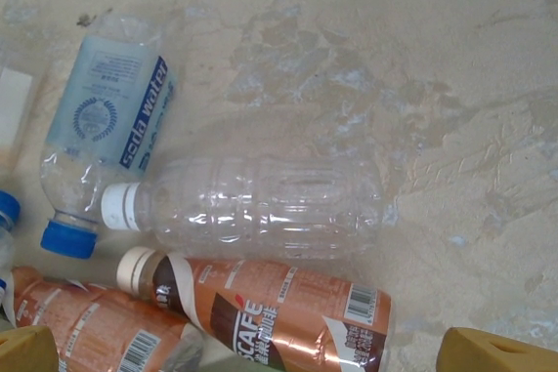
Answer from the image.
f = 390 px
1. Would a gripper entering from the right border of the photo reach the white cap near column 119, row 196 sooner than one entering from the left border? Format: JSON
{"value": "no"}
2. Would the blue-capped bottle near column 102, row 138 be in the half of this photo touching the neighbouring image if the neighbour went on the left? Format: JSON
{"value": "yes"}
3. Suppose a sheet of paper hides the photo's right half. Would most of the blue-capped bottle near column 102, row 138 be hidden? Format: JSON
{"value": "no"}
